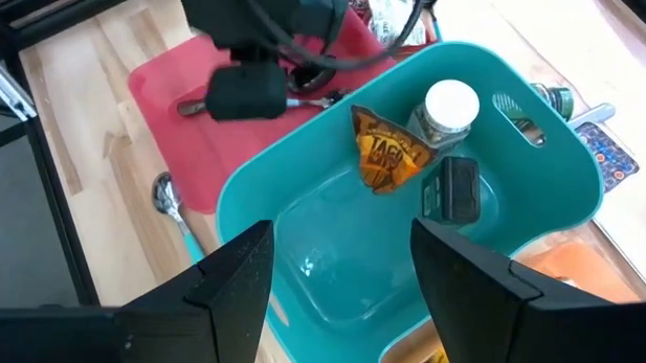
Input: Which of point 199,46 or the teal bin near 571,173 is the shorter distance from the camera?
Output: the teal bin near 571,173
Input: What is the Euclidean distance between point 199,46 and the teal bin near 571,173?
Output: 39.9 centimeters
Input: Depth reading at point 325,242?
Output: 36.8 centimeters
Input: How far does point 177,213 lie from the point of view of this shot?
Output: 38.2 centimeters
